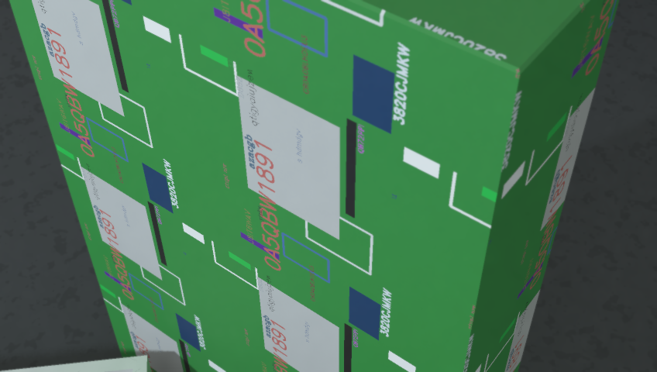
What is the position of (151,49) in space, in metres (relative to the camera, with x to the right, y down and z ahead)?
(-0.052, -0.040, 0.263)

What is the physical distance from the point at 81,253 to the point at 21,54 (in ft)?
0.68

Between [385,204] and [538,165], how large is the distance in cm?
4.1

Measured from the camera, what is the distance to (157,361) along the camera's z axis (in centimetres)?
42.8

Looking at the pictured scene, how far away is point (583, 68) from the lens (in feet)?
0.72

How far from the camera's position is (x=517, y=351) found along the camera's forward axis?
322mm

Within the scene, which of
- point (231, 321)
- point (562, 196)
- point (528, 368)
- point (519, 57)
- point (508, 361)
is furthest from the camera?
point (528, 368)

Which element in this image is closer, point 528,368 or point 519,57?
point 519,57

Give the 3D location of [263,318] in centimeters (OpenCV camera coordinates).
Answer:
(-2.3, 4.8, 32.6)

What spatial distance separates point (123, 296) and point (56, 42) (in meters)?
0.14

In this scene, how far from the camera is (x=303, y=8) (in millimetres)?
211

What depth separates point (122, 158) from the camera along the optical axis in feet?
1.05

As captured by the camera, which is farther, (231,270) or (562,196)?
(231,270)

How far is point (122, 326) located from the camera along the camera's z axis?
1.411 ft

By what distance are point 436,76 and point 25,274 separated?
0.39 meters

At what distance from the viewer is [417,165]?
0.22 m

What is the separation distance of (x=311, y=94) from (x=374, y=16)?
0.121ft

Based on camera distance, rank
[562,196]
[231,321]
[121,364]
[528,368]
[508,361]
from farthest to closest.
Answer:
[528,368] > [121,364] > [231,321] > [508,361] > [562,196]

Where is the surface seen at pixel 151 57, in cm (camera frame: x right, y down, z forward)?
(-5.2, -3.8, 26.6)

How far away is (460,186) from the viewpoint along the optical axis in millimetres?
214

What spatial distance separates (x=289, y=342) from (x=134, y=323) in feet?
0.39

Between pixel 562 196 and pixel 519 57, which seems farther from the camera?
pixel 562 196

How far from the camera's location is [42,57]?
31.1 centimetres
